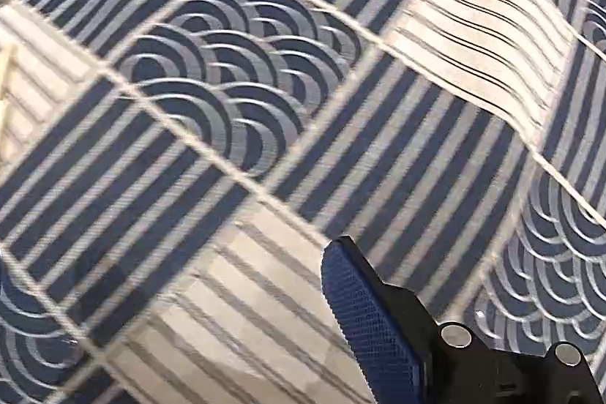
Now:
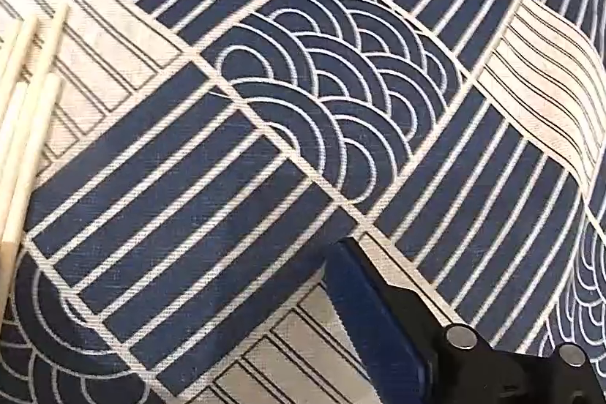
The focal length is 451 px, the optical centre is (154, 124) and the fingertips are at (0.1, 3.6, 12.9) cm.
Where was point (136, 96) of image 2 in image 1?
[60, 109]
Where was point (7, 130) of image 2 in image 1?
out of view
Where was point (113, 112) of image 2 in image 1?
[44, 124]
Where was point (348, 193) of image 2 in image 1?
[244, 167]
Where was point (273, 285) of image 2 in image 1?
[178, 254]
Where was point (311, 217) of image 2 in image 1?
[209, 192]
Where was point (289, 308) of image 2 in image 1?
[193, 273]
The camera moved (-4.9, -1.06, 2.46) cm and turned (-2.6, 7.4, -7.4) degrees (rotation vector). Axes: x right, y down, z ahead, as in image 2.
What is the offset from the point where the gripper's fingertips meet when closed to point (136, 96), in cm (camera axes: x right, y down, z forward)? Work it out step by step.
In image 1: (60, 109)
Lens distortion: small
With the camera's turn undone = (60, 109) rotated by (2.6, -7.4, 7.4) degrees = (1, 71)
Parallax in x = 1 - 136 = -135 px
Pixels from centre = 1 - 154 = -153 px
Depth = (focal length * move right - pixels from centre * move ahead) / parallax = (451 * (-4.9) - (-153) * 2.46) / (-135) = (-2209.9 - (-376.38)) / (-135) = -1833.52 / (-135) = 13.6 cm
Right of the camera = (x - centre x) * depth / focal length = (136 - 154) * 13.6 / 451 = -0.5 cm
Down from the camera = (y - centre y) * depth / focal length = (96 - 124) * 13.6 / 451 = -0.8 cm
Offset = (right, down, depth) - fingertips = (-0.5, -0.8, 13.6) - (0.1, 3.6, 12.9) = (-0.6, -4.4, 0.7) cm
Between the fingers? no
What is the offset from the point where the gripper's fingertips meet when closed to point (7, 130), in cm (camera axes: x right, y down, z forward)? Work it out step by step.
In image 1: out of view, so can't triangulate
Depth by eye ≈ 13.6 cm
Right of the camera ≈ -4.6 cm
Down from the camera ≈ 0.2 cm
Offset = (right, down, depth) - fingertips = (-4.6, 0.2, 13.6) - (0.1, 3.6, 12.9) = (-4.7, -3.4, 0.7) cm
Between the fingers? no
